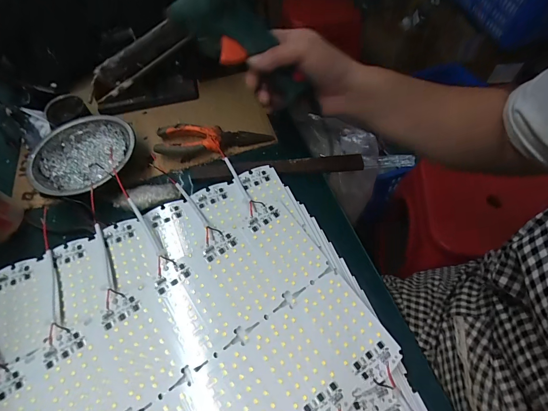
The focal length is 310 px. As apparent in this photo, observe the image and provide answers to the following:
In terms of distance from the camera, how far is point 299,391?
0.799 feet

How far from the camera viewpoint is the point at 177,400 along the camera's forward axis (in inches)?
9.52

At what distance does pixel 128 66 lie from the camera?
43.8 cm

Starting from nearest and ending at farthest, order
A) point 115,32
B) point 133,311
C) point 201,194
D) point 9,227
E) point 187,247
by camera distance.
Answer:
point 133,311
point 187,247
point 201,194
point 9,227
point 115,32

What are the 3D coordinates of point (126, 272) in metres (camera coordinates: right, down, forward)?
(-0.139, 0.063, 0.296)

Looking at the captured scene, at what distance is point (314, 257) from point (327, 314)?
50 mm

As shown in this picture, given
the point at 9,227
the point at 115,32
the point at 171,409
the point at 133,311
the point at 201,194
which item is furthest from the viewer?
the point at 115,32

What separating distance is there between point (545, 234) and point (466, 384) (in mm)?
180

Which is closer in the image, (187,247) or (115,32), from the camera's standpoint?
(187,247)

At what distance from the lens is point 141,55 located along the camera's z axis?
41.7 centimetres

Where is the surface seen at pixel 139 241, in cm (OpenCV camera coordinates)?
(-13.3, 3.5, 31.0)

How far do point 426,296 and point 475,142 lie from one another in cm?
20.1

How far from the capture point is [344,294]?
10.83 inches

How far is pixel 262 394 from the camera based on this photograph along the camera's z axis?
243mm

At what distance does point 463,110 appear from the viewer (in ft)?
1.232

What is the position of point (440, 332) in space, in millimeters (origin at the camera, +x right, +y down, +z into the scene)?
(190, 145, 358)

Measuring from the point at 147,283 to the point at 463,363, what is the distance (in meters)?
0.326

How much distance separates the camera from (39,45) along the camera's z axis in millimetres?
482

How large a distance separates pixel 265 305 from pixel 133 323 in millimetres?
113

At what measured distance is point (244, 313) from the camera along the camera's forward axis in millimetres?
270

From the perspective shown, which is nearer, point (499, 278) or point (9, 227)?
point (499, 278)

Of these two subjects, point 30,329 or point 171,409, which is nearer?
point 171,409

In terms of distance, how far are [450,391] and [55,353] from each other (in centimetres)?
38.2
